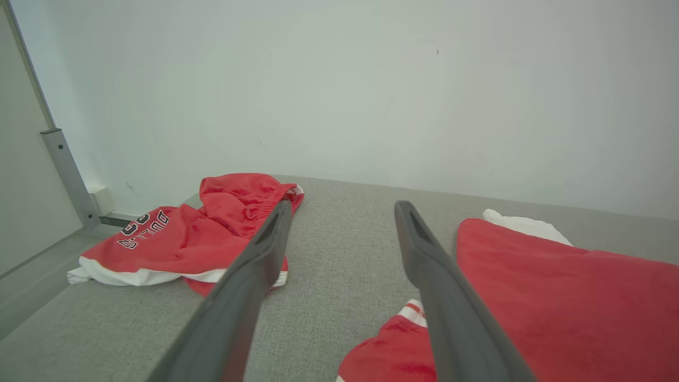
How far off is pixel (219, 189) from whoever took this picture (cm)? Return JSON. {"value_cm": 35.4}
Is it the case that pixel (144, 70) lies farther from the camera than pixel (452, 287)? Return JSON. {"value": true}
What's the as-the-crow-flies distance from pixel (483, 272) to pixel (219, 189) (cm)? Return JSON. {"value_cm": 34.0}
